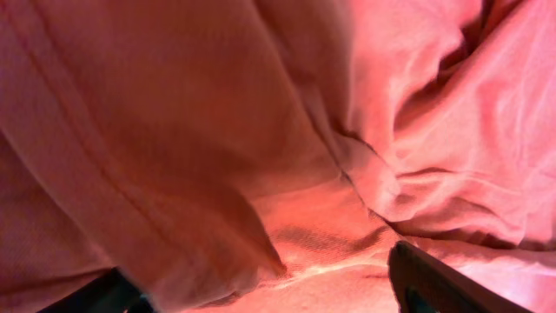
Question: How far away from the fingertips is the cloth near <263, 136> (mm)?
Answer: The fingertips are 46 millimetres from the cloth near <263, 136>.

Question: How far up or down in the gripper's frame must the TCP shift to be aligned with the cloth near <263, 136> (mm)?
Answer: The up/down move of the end effector in its own frame that lines it up with the cloth near <263, 136> is 30 millimetres up.

